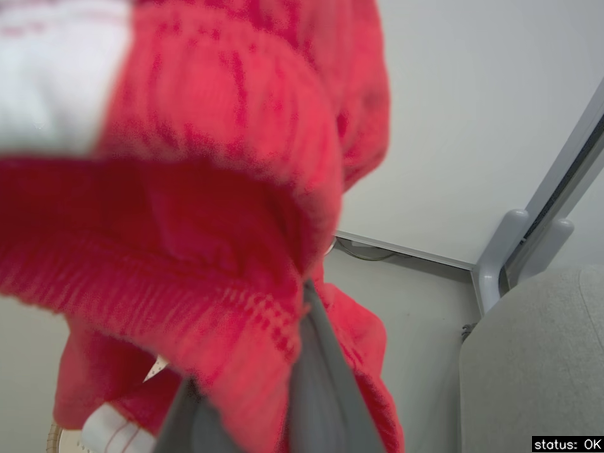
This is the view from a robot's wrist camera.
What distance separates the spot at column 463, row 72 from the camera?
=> 51.6 centimeters
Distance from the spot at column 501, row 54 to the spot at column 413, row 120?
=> 15.5 centimeters
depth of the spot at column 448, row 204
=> 66.0 centimeters
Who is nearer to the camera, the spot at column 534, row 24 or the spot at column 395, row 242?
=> the spot at column 534, row 24
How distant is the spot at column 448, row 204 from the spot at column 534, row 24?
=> 32.2 centimeters
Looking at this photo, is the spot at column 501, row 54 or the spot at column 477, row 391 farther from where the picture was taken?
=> the spot at column 501, row 54
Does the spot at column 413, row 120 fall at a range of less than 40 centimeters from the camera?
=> no
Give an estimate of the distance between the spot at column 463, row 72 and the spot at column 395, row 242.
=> 37.5 centimeters
